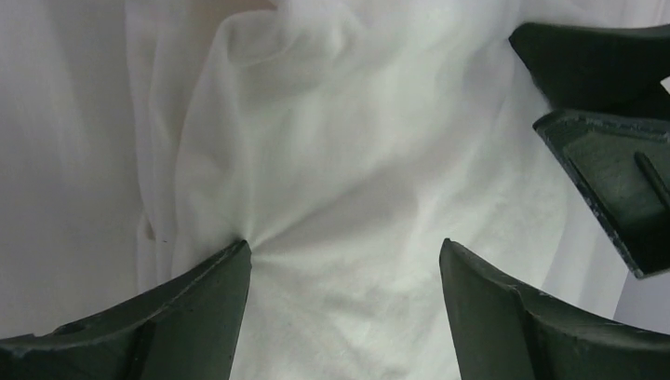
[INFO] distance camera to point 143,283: 0.130 meters
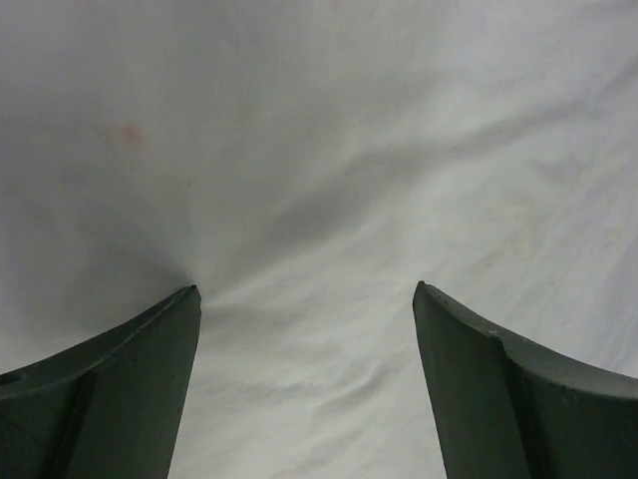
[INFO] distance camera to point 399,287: 0.201 meters
